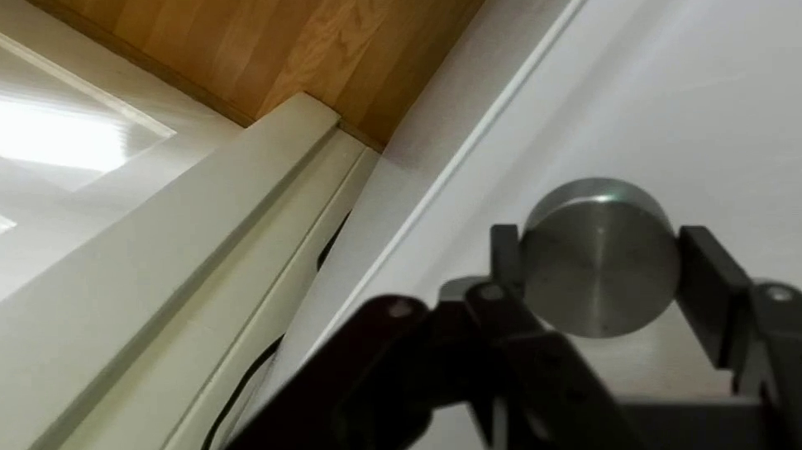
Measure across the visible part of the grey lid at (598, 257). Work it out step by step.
True size ≈ 4.5 cm
Edge pixels: (582, 336), (614, 179)
Apparent size = √((614 − 582)² + (336 − 179)²) = 160 px
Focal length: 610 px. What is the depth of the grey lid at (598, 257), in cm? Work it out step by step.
Distance = focal length × true size ÷ apparent size = 610 × 4.5 ÷ 160 = 17.2 cm
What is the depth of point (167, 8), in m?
1.07
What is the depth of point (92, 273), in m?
0.49
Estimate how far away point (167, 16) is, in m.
1.07
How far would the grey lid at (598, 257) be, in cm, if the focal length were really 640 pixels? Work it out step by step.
Distance = focal length × true size ÷ apparent size = 640 × 4.5 ÷ 160 = 18.0 cm
